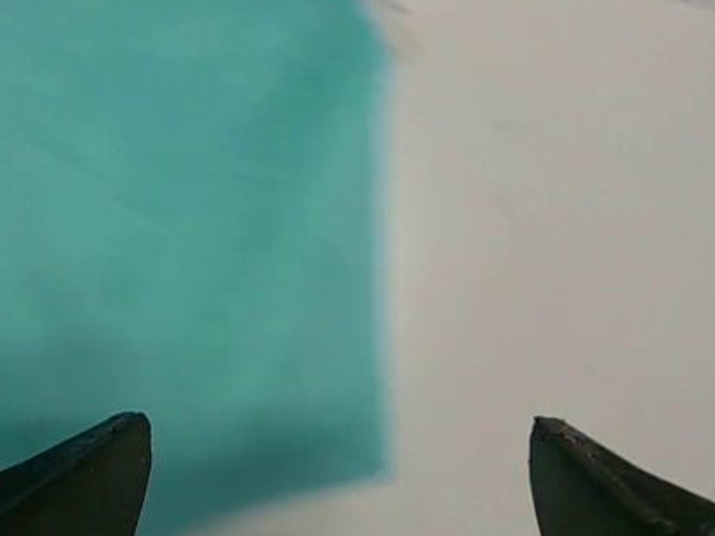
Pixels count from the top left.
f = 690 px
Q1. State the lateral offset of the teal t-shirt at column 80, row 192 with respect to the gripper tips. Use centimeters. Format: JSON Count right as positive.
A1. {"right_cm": -9.0}

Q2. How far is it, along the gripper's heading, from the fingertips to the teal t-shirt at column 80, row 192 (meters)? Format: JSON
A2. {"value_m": 0.105}

